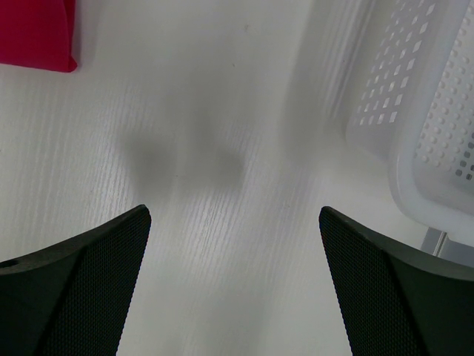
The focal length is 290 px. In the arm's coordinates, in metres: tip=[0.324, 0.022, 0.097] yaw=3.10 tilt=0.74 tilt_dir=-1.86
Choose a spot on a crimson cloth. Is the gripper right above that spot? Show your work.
Crimson cloth: at (37, 27)
Going straight down, the gripper lands at: (211, 184)
Gap right in the picture ~ -0.108 m
Gap up in the picture ~ 0.103 m
Picture right, in the arm's axes = (cos(yaw), sin(yaw)) = (cos(3.10), sin(3.10)) = (-0.999, 0.042)
Picture up, in the arm's axes = (-sin(yaw), cos(yaw)) = (-0.042, -0.999)
Move = gap right * picture right + gap up * picture up = -0.108 * (-0.999, 0.042) + 0.103 * (-0.042, -0.999) = (0.104, -0.107) m
Goal = tip + move = (0.324, 0.022) + (0.104, -0.107) = (0.428, -0.085) m
Distance to move = sqrt(0.104**2 + (-0.107)**2) = 0.149 m
Lined up (within 0.02 m)? 0.149 >= 0.02, so no
